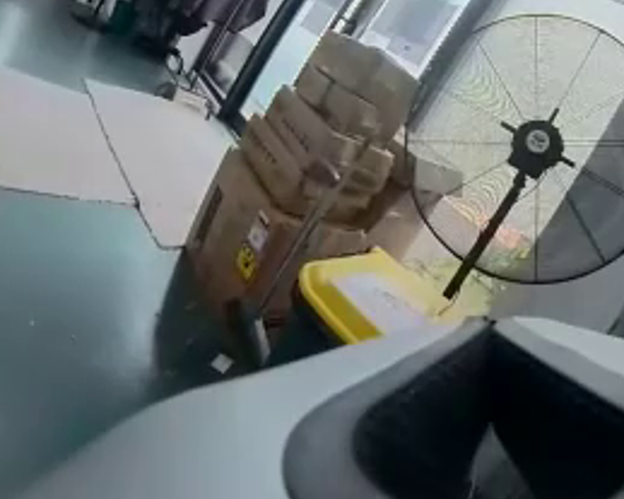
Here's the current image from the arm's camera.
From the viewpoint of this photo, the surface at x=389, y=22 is 2.03 m away.
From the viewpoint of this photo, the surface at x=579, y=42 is 0.70 m away.
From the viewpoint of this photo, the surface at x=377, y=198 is 1.36 m away.
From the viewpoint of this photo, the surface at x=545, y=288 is 1.12 m away.
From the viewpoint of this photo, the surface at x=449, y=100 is 1.02 m away.
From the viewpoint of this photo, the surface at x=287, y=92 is 1.31 m away.
